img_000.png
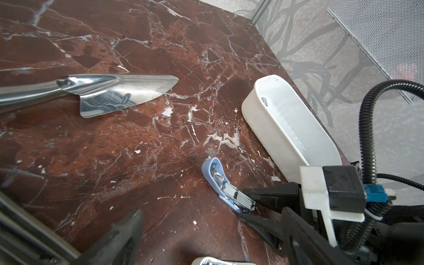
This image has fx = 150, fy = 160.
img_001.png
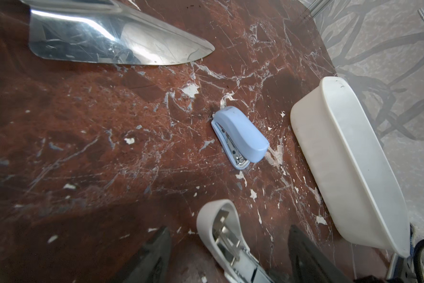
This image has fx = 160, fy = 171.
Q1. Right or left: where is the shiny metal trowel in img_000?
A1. left

